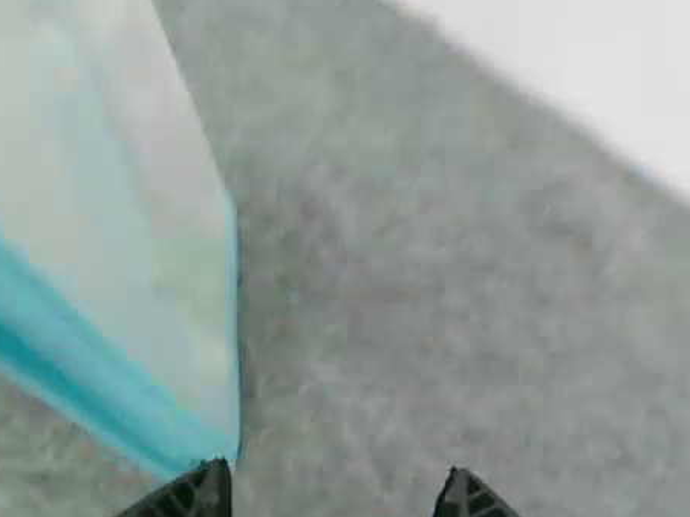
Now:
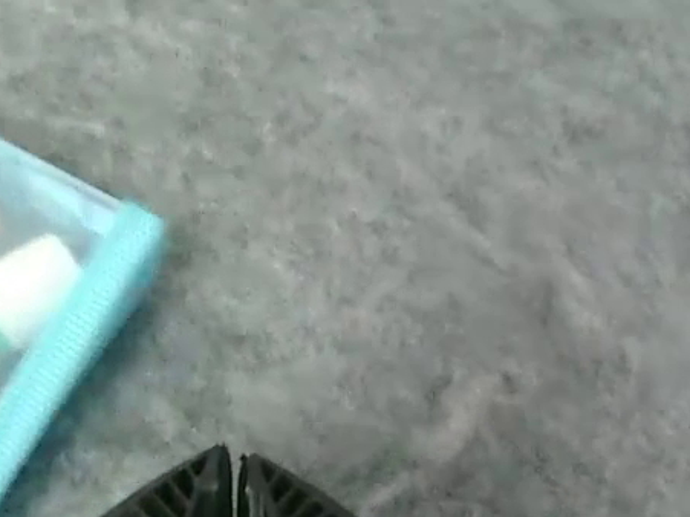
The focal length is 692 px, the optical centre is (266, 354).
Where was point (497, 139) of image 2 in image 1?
[404, 411]
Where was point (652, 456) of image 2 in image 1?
out of view
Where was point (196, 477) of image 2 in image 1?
on the gripper
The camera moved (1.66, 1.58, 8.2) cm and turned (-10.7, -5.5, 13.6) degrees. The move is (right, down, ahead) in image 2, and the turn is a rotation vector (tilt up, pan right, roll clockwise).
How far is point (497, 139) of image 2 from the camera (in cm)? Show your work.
Match in image 1: (404, 411)
Lens distortion: small
Corrected for the turn = (404, 411) rotated by (10.7, 5.5, -13.6) degrees = (470, 239)
Shift in y = 239 - 139 = 100 px
Pixels from centre = 239 - 354 = -115 px
Depth = (focal length · move down - pixels from centre · move ahead) / shift = (692 · 1.58 - (-115) · 8.2) / 100 = (1093.36 - (-943)) / 100 = 2036.36 / 100 = 20.4 cm
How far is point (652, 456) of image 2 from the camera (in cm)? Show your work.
Match in image 1: out of view, so can't triangulate
Estimated depth ≈ 18.4 cm
